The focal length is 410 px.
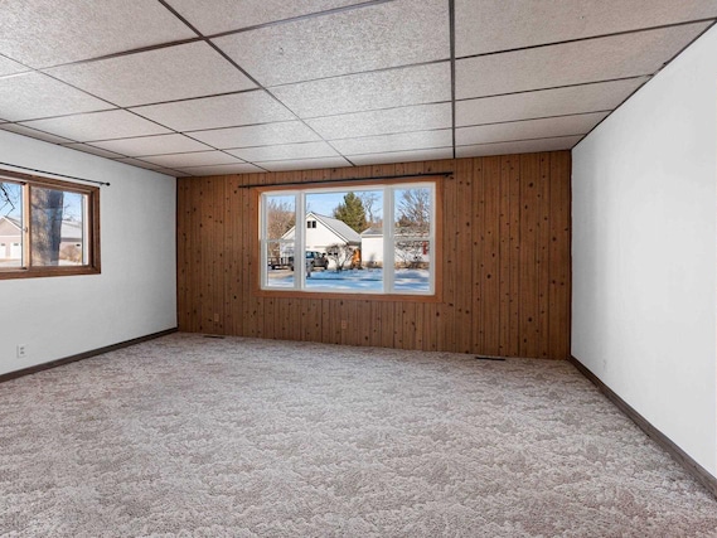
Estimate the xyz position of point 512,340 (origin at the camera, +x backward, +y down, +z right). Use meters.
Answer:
(-4.78, 0.83, 1.77)

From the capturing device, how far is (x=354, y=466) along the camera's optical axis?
231cm

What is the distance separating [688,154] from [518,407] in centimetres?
203

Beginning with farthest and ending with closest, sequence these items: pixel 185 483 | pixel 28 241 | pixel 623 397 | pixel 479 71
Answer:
pixel 28 241, pixel 623 397, pixel 479 71, pixel 185 483

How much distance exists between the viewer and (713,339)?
211 cm

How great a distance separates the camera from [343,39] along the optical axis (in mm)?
2139

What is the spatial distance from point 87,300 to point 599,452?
5.02m

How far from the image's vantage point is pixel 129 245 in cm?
512

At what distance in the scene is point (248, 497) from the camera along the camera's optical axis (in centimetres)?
200

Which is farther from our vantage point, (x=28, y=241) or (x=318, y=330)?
(x=318, y=330)

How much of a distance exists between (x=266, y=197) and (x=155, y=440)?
12.5 ft

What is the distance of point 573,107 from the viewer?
3247 millimetres

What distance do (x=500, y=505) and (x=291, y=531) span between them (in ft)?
3.26

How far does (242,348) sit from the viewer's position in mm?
5055

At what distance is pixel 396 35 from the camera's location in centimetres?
213

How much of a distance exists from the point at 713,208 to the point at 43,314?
5.41m

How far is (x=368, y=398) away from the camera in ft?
11.1

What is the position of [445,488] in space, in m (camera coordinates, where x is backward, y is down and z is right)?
(-2.11, 1.13, 0.44)

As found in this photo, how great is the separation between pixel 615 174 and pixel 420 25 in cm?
225

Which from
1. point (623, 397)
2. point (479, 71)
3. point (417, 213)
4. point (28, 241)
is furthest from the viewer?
point (417, 213)

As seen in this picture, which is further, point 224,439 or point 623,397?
point 623,397

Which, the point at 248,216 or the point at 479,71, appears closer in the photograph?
the point at 479,71

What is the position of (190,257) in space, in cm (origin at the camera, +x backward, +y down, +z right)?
(-594, -17, -249)
